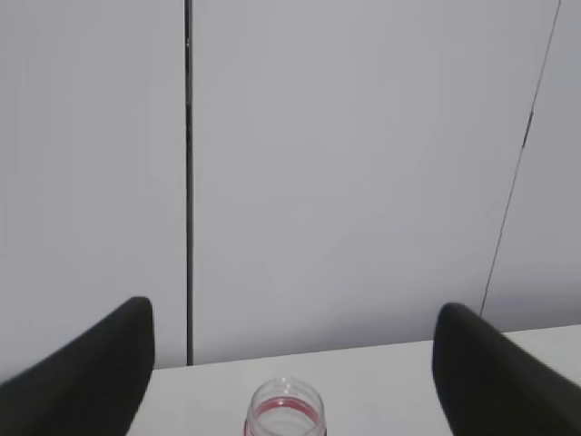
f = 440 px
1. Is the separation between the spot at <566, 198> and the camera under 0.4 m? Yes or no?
No
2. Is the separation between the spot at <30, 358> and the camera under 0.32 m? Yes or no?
No
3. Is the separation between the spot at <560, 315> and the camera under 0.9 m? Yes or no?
Yes
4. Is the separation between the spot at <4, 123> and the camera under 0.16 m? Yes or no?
No
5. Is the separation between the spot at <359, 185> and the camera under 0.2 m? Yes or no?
No
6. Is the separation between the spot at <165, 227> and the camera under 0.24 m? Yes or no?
No
